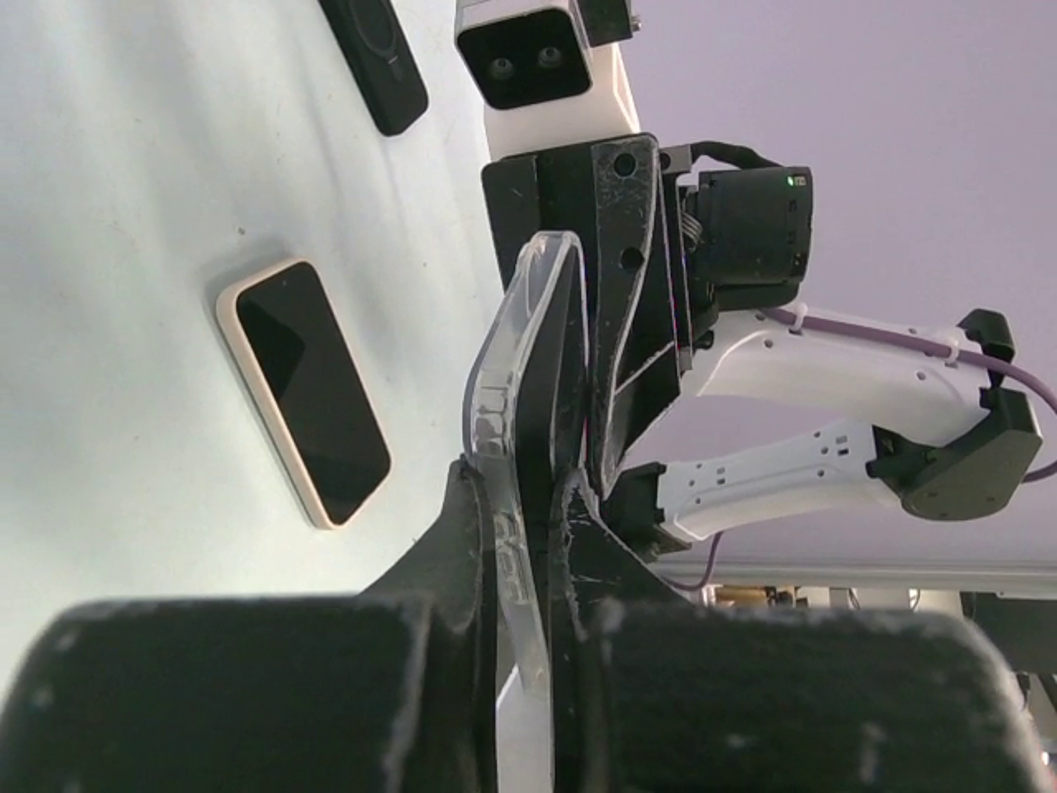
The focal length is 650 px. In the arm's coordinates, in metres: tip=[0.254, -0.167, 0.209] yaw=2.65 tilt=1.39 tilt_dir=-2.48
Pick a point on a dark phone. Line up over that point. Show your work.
Dark phone: at (390, 65)
Going straight down, the gripper lands at: (15, 510)
Offset right in the picture ≈ 0.182 m
Offset up in the picture ≈ 0.330 m
Picture right, in the arm's axes = (cos(yaw), sin(yaw)) = (cos(2.65), sin(2.65)) = (-0.882, 0.472)
Picture up, in the arm's axes = (-sin(yaw), cos(yaw)) = (-0.472, -0.882)
Move = offset right × picture right + offset up × picture up = 0.182 × (-0.882, 0.472) + 0.330 × (-0.472, -0.882) = (-0.316, -0.205) m
New position = tip + move = (0.254, -0.167) + (-0.316, -0.205) = (-0.062, -0.372) m
Distance to move = √((-0.316)² + (-0.205)²) = 0.377 m
Lined up to begin with (within 0.02 m)? 0.377 ≥ 0.02, so no
